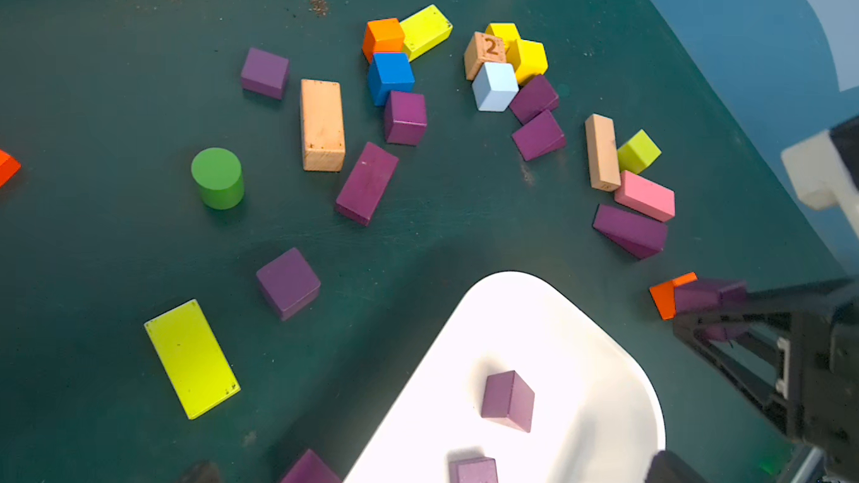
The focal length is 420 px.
1. One person says the purple cube at (290, 284) is left of the small dark purple matte brick at (510, 398) in the camera view; another says right. Which word did the correct person use: left or right?
(1) right (2) left
2
2. Which way, left or right in the image, would the purple cube at (290, 284) be shoved if the small dark purple matte brick at (510, 398) were pushed straight into it?
(1) left (2) right
1
3. Which side of the photo, top or bottom, should a crop start from so that the purple cube at (290, 284) disappears before the small dark purple matte brick at (510, 398)?
(1) bottom (2) top
2
